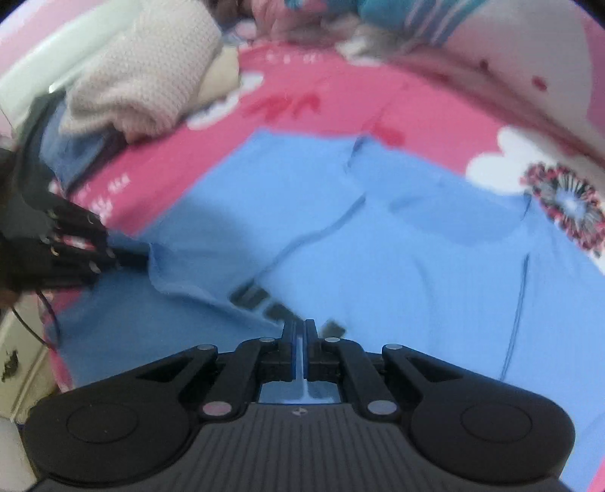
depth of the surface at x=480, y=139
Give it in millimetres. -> Roughly 233 mm
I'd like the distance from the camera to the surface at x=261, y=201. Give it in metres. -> Roughly 0.249 m
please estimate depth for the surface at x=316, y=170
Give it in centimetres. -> Roughly 25.2 cm
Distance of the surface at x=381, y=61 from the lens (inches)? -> Roughly 14.3 in
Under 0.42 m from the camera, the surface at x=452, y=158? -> Yes
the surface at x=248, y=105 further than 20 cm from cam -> Yes
